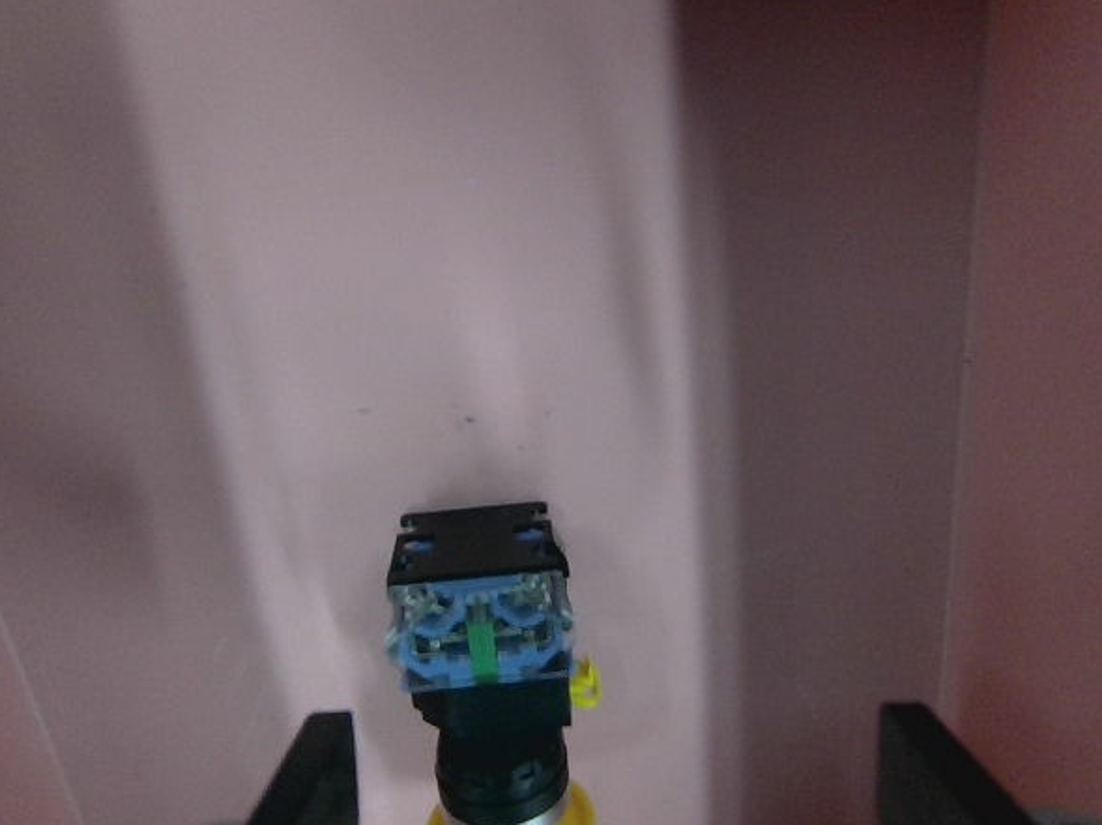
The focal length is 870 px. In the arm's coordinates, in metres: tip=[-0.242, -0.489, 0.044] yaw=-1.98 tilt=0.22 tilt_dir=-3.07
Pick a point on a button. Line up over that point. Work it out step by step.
Button: pixel (483, 693)
Spot straight below the gripper: (580, 612)
Offset right in the picture ≈ -0.023 m
Offset up in the picture ≈ 0.001 m
Picture right, in the arm's axes = (cos(yaw), sin(yaw)) = (cos(-1.98), sin(-1.98)) = (-0.398, -0.917)
Picture up, in the arm's axes = (-sin(yaw), cos(yaw)) = (0.917, -0.398)
Move = offset right × picture right + offset up × picture up = -0.023 × (-0.398, -0.917) + 0.001 × (0.917, -0.398) = (0.010, 0.021) m
Goal = tip + move = (-0.242, -0.489) + (0.010, 0.021) = (-0.232, -0.468) m
Length of the move = √(0.010² + 0.021²) = 0.023 m
Lined up already (within 0.02 m)? 0.023 ≥ 0.02, so no
